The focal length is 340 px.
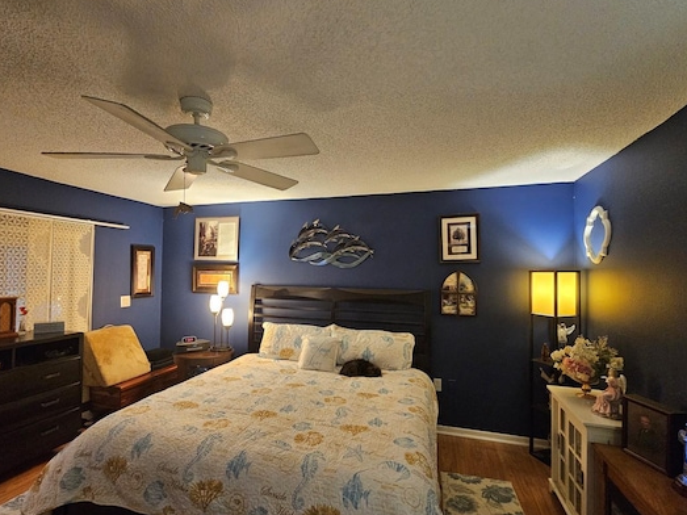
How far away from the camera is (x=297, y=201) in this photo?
398 cm

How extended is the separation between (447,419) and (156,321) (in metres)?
3.73

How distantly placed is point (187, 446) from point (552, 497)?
2482 millimetres

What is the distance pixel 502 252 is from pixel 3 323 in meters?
4.30

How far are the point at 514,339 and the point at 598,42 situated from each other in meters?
2.54

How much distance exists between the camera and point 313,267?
3.87 m

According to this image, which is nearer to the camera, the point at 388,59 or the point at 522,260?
the point at 388,59

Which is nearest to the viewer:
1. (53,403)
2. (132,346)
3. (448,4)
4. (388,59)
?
(448,4)

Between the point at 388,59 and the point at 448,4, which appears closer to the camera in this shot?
the point at 448,4

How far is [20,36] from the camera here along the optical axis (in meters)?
1.22

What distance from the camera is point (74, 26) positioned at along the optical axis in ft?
3.89

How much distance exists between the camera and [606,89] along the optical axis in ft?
5.38

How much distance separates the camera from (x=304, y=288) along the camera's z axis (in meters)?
3.81

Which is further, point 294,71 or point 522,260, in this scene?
point 522,260

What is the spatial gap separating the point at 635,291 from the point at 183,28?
8.96 feet

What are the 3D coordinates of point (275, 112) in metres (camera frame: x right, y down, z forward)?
(-0.36, -0.75, 1.81)

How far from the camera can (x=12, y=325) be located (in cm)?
262

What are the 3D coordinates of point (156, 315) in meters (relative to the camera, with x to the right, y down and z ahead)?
(-2.48, 0.79, 4.37)

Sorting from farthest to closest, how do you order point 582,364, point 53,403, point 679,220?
point 53,403 → point 582,364 → point 679,220

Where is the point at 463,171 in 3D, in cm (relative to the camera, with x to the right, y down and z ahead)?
(97, -70, 287)

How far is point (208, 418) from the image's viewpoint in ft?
6.33

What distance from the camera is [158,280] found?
440cm

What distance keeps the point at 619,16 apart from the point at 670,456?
1779mm
